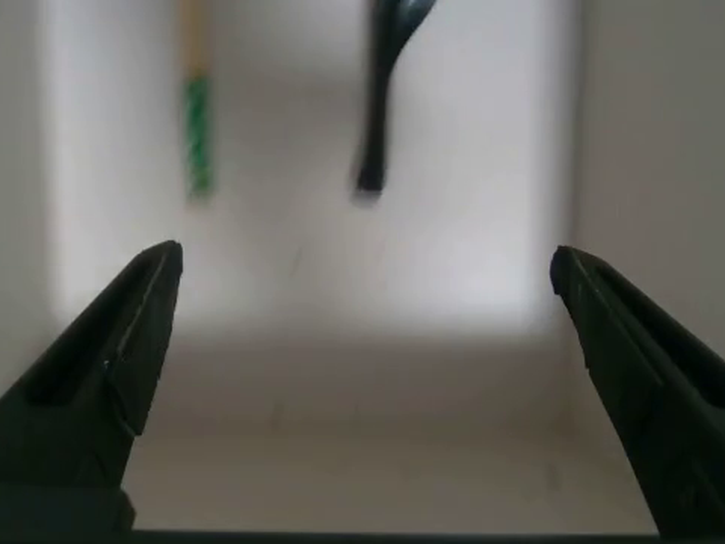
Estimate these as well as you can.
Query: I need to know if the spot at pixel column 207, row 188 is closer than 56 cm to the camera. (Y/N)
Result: Y
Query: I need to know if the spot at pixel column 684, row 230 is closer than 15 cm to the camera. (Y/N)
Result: N
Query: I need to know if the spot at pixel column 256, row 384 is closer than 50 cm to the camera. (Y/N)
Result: Y
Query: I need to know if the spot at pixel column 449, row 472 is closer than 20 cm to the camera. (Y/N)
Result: N
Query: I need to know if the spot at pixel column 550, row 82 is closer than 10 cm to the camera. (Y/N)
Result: N
